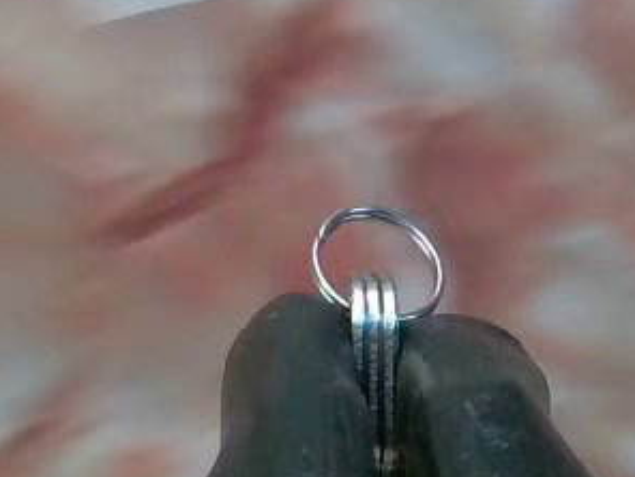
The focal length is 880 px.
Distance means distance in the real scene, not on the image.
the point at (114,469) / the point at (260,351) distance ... 21.1 centimetres
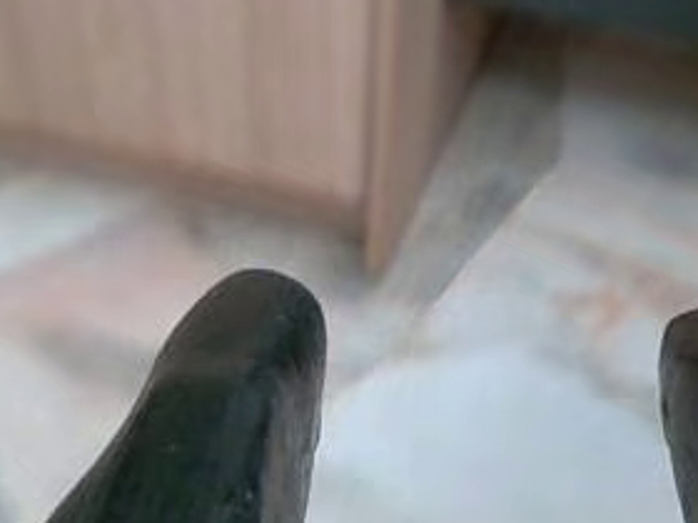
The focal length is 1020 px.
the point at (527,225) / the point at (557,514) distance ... 34.8 centimetres
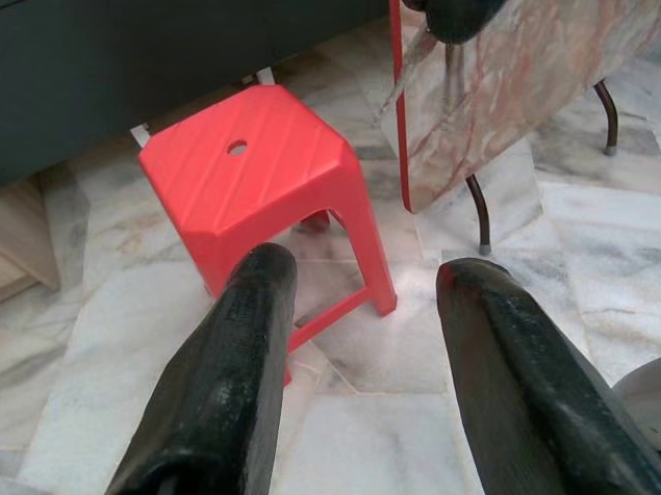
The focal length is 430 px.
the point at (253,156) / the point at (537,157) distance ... 85.7 centimetres
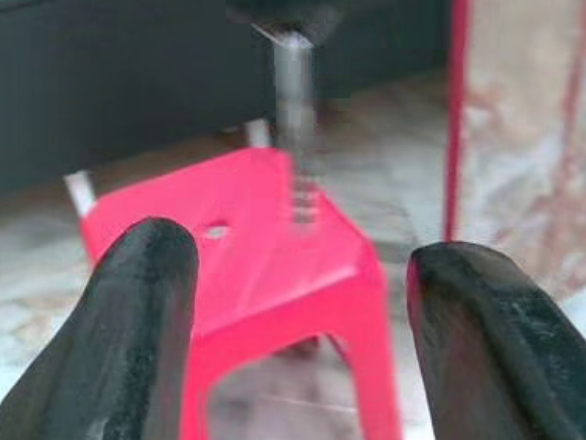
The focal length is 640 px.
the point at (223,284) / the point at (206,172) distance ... 20.0 centimetres
